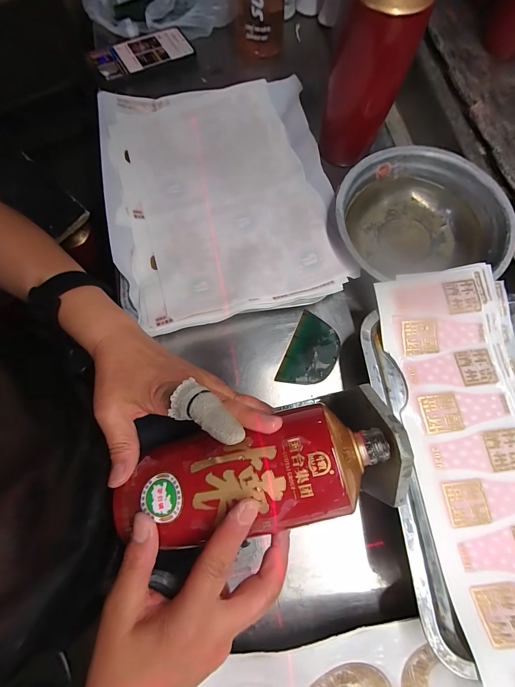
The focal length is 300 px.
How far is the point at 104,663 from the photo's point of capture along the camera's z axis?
18.1cm

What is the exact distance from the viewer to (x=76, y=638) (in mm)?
331

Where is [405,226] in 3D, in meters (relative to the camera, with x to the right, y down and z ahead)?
(0.199, -0.158, 0.403)

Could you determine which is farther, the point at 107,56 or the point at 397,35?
the point at 107,56

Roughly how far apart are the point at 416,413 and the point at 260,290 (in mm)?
210

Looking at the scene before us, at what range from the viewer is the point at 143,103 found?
0.430 metres

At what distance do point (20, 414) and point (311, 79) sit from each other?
60.8 cm

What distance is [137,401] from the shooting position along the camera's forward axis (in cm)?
23.3

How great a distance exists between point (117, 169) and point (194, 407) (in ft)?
1.195

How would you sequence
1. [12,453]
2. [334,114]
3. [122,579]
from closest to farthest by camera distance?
[122,579]
[12,453]
[334,114]

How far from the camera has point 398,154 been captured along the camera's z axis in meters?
0.383

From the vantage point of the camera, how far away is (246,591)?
0.669 feet

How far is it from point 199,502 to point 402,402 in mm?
213

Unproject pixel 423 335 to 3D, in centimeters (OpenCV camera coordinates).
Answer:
(17.3, -0.8, 31.2)

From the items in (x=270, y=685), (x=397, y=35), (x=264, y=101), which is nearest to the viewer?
(x=270, y=685)

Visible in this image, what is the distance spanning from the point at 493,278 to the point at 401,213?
14.8 centimetres

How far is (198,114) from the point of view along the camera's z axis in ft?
1.417

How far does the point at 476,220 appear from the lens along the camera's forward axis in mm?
375

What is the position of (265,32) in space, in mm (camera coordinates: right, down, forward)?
(12, -486, 467)

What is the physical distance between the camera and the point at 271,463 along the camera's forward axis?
200 millimetres

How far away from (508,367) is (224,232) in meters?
0.359

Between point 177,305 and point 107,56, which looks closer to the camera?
point 177,305

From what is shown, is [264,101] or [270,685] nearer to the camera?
[270,685]
